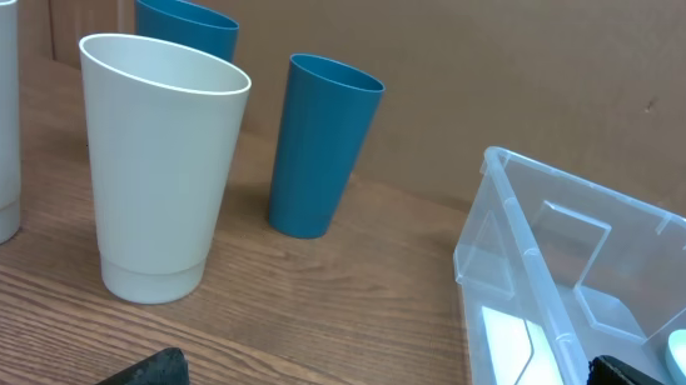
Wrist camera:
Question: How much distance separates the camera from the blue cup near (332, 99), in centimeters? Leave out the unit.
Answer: 34

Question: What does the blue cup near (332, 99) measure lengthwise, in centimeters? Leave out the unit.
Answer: 18

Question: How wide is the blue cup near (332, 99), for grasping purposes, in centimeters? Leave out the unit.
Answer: 7

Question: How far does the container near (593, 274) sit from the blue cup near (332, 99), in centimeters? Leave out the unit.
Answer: 39

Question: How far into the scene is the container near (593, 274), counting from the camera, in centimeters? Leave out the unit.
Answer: 51

